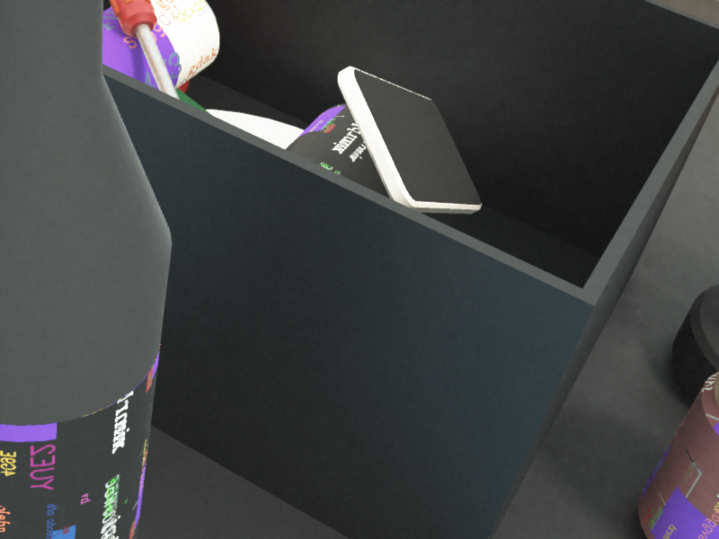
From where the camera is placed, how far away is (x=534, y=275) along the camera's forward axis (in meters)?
0.345

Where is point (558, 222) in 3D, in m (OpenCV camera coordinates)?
(0.130, -0.031, 0.668)

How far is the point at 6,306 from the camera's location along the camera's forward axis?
252 millimetres

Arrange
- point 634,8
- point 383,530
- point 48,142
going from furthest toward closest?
point 634,8
point 383,530
point 48,142

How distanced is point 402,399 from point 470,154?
309 millimetres

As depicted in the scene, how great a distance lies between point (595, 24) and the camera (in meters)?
0.595

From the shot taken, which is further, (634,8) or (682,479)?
(634,8)

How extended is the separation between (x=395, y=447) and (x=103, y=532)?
0.131 meters

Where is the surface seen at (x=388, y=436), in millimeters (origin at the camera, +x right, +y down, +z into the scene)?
(12, 67, 412)

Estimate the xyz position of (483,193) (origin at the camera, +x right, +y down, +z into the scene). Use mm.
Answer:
(83, -51, 684)

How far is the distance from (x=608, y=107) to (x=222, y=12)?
27.5 cm

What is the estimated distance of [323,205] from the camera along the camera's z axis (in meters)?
0.371

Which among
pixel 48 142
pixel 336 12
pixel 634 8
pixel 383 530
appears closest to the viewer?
pixel 48 142

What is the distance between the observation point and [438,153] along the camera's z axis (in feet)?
1.765

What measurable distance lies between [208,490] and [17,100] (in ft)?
0.855

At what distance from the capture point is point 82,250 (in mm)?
255

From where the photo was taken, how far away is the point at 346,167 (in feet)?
1.662

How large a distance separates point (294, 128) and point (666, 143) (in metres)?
0.238

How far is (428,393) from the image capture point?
0.391 m

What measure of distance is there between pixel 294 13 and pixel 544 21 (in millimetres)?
173

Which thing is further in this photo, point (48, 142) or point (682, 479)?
point (682, 479)

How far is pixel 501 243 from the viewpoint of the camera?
656 millimetres
